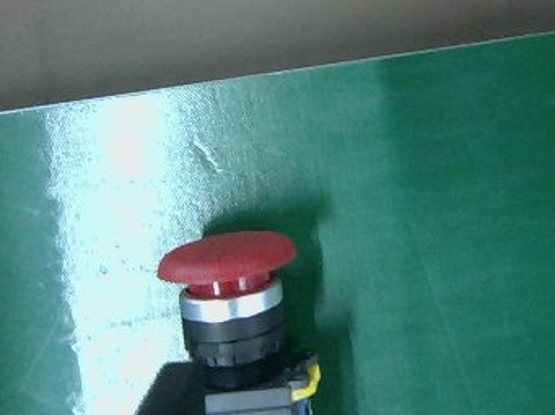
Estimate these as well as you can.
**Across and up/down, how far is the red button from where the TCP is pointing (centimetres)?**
left by 5.4; up by 0.3

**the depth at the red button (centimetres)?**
22.1

